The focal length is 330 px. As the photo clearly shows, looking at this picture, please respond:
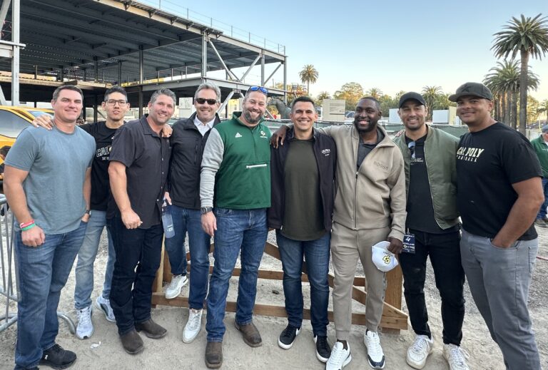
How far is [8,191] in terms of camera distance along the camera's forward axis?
88.8 inches

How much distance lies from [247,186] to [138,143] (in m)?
0.99

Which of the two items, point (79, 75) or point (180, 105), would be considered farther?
point (79, 75)

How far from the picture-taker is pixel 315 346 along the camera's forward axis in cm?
302

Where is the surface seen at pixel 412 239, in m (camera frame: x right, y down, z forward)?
(1.16, 0.46, 2.76)

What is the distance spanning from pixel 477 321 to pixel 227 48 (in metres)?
25.9

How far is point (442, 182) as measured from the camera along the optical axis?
275 cm

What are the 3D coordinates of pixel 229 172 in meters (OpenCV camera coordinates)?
(-0.39, -0.11, 2.84)

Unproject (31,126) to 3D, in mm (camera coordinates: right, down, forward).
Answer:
(-1785, -430, 2410)

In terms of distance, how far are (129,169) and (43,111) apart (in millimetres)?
7209

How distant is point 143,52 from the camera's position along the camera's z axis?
25.7m

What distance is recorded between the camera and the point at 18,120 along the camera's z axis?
7.94m

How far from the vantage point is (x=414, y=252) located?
2.78 m

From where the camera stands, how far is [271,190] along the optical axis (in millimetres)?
2920

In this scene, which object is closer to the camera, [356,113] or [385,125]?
[356,113]

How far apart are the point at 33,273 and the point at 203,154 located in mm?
1529

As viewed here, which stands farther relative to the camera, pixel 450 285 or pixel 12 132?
pixel 12 132

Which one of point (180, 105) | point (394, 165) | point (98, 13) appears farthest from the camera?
point (180, 105)

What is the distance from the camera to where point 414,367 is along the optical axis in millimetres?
2801

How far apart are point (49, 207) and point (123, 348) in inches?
56.2

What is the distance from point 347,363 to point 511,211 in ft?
5.78

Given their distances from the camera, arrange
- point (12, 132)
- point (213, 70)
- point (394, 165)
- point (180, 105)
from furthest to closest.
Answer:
point (213, 70)
point (180, 105)
point (12, 132)
point (394, 165)

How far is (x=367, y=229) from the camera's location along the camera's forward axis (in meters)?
2.81
